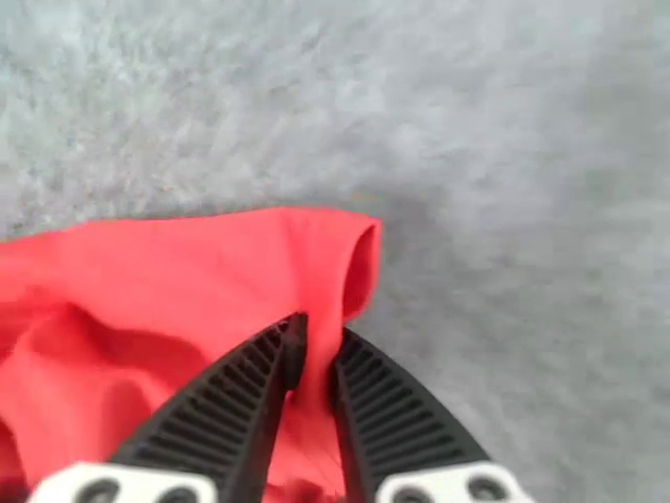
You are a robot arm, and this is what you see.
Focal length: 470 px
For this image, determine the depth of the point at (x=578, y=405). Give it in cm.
~18.0 cm.
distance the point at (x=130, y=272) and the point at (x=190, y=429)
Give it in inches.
~3.0 in.
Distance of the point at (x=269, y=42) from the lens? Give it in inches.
~6.0 in.
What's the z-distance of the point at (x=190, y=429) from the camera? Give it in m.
~0.085 m.
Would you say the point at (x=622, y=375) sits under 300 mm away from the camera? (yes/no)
Yes.
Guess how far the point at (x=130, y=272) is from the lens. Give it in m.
~0.146 m.
